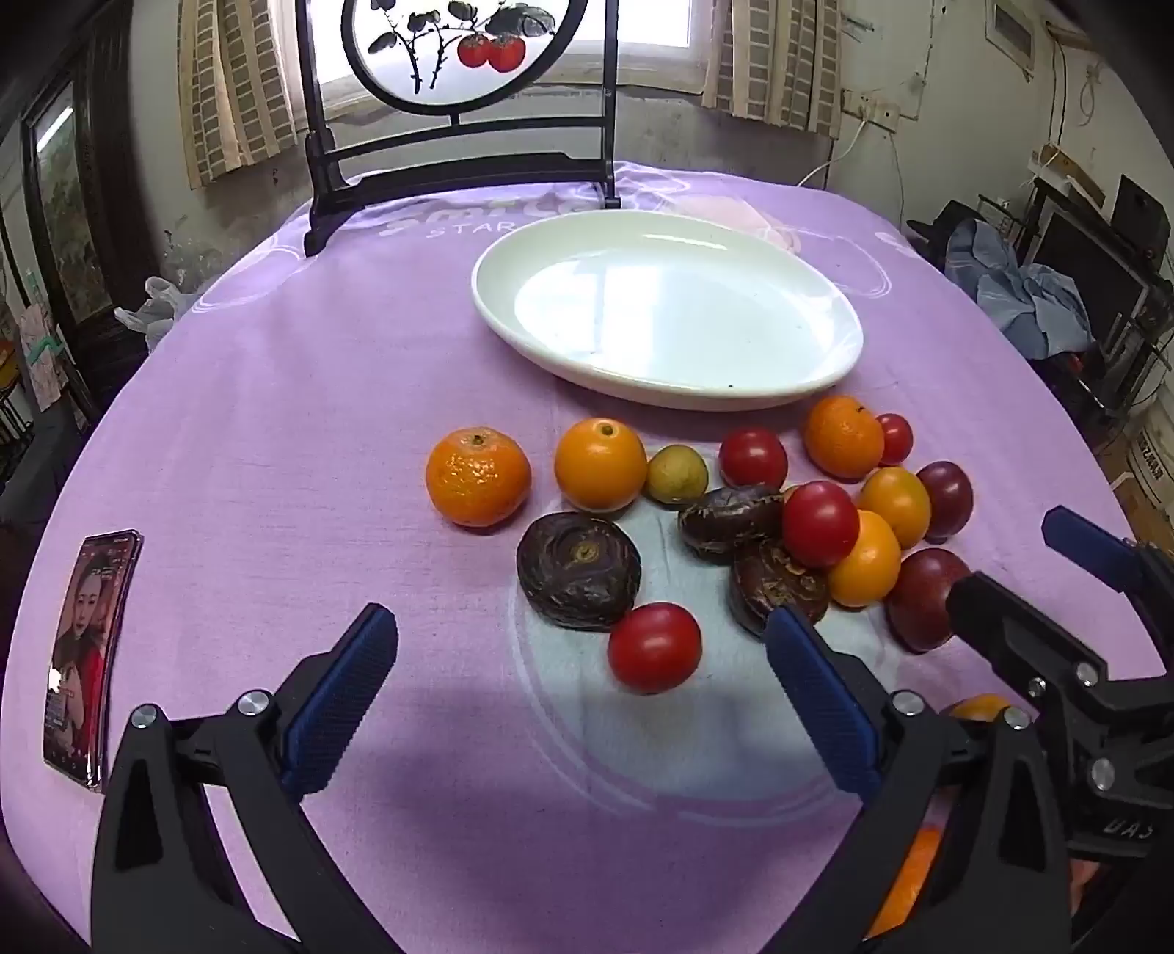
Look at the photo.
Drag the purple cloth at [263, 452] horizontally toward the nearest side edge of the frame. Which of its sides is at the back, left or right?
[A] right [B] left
[A] right
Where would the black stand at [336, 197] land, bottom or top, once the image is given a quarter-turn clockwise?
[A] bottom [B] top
[B] top
